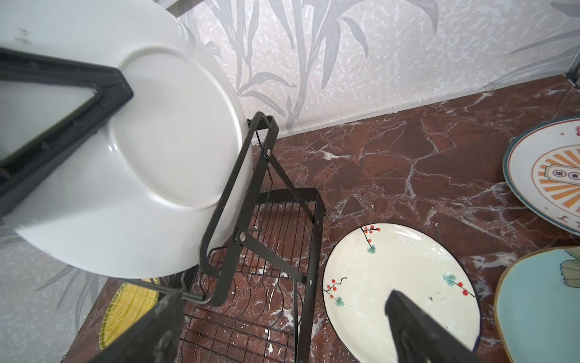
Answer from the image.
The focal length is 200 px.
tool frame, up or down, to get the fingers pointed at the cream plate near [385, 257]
Down
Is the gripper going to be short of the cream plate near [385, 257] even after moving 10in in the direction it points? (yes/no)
No
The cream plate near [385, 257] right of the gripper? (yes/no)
Yes
